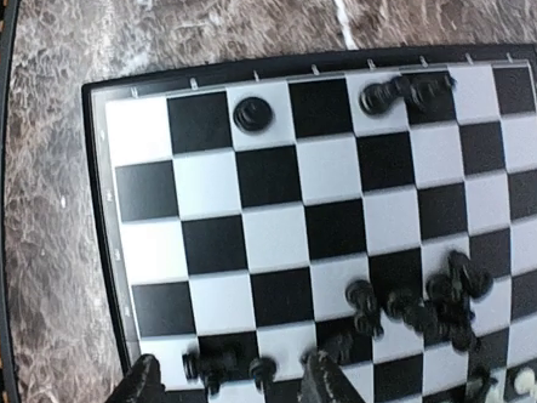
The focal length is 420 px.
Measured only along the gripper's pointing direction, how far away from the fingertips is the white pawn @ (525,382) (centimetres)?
5.6

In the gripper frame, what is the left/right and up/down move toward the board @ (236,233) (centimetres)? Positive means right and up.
(+0.2, -3.6)

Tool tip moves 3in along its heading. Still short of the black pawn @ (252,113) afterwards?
yes

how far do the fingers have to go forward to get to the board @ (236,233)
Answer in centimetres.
11.1

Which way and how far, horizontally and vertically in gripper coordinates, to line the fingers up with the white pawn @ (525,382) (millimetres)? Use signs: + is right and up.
(+192, -129)

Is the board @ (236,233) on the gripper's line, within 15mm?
no

